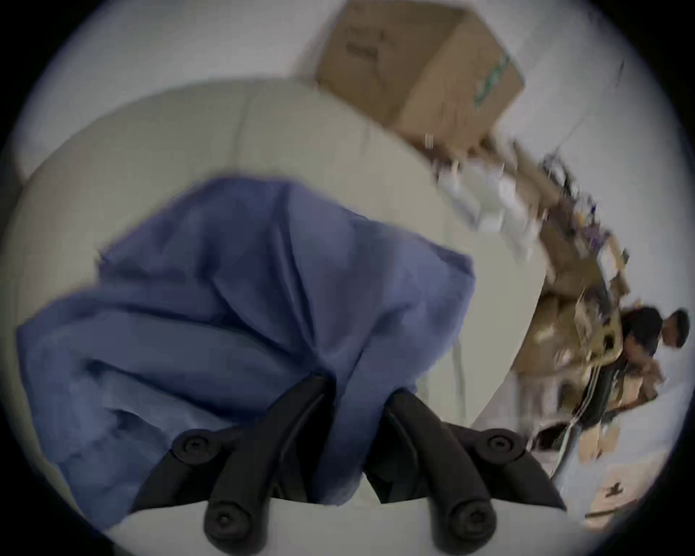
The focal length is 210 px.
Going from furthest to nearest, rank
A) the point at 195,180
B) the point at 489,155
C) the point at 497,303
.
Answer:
1. the point at 489,155
2. the point at 497,303
3. the point at 195,180

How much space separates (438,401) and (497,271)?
0.890 ft

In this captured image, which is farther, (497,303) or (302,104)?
(302,104)

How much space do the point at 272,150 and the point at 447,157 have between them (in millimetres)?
558

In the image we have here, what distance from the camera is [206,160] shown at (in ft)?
0.70

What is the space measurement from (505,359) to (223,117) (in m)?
0.65

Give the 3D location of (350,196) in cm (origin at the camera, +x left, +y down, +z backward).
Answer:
(-0.4, -11.0, -26.2)

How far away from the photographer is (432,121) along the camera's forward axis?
0.50 metres

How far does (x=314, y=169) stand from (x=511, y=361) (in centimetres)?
40.7

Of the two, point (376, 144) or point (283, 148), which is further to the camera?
point (376, 144)

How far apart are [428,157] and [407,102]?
17.1 cm

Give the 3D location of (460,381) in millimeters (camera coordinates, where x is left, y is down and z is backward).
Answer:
(-123, 112, -185)

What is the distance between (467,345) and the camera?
0.686ft

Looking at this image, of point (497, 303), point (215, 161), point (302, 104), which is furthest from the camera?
point (302, 104)

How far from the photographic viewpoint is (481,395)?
0.606 feet

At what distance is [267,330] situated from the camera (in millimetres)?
130

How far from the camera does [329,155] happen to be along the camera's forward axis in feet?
0.98

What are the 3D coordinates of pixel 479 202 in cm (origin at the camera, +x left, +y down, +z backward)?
(-29.3, -17.0, -37.9)

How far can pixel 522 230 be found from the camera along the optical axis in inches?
15.14

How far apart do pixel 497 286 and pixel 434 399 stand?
23.8 cm

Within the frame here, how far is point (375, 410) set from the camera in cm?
7.3

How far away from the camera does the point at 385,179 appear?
0.32 meters

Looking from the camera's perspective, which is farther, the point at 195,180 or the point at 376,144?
the point at 376,144
